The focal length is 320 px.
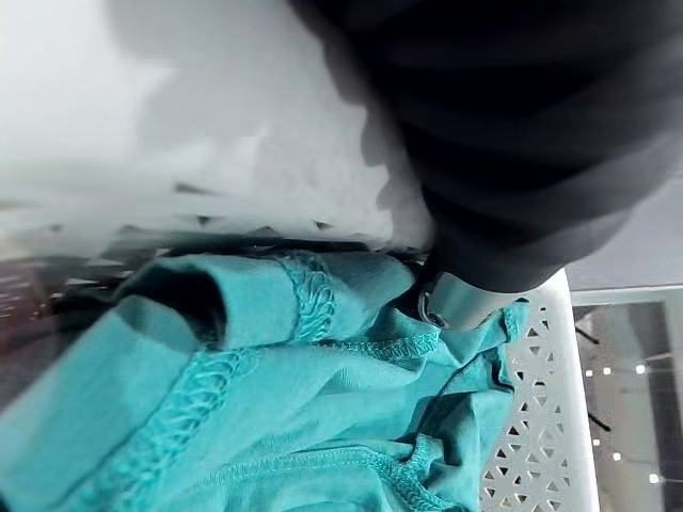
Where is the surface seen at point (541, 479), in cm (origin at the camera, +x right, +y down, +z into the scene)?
(10.2, 11.3, 17.2)

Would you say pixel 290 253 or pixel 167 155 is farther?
pixel 290 253

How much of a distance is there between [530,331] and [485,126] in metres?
0.164

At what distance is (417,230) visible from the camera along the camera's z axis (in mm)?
84

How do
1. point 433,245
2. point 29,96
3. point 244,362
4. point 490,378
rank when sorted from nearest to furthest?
point 29,96 < point 244,362 < point 433,245 < point 490,378

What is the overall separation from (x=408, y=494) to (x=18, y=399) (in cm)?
12.6

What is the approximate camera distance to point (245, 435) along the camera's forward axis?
6.7 cm

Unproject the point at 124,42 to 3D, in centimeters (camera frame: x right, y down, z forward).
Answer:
(-2.6, -2.6, 3.7)

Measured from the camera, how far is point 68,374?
5.1cm

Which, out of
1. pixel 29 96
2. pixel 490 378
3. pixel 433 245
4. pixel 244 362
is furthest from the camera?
pixel 490 378

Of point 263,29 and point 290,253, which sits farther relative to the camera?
point 290,253

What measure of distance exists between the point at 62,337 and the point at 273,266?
0.126 feet

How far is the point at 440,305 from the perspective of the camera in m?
0.098

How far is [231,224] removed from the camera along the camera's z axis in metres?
0.057

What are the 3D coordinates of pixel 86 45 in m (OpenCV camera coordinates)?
(-0.029, -0.024, 0.035)

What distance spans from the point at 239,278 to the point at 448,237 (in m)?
0.051

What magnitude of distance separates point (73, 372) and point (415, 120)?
71mm

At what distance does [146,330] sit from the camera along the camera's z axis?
0.176 feet

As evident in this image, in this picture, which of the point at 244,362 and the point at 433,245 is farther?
the point at 433,245

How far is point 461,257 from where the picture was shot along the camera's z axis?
0.083 meters

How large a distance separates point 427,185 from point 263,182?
0.037 m

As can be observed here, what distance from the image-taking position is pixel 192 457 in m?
0.060

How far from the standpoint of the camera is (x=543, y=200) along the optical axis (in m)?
0.058
